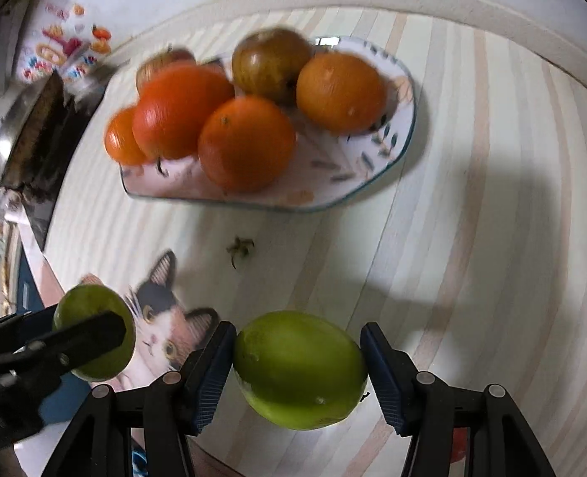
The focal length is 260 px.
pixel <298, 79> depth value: 13.0 centimetres
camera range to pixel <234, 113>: 13.4 centimetres
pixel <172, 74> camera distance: 14.5 centimetres
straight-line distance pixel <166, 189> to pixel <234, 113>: 9.8 centimetres
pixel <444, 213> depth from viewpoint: 13.9 centimetres
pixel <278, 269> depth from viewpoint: 16.8 centimetres
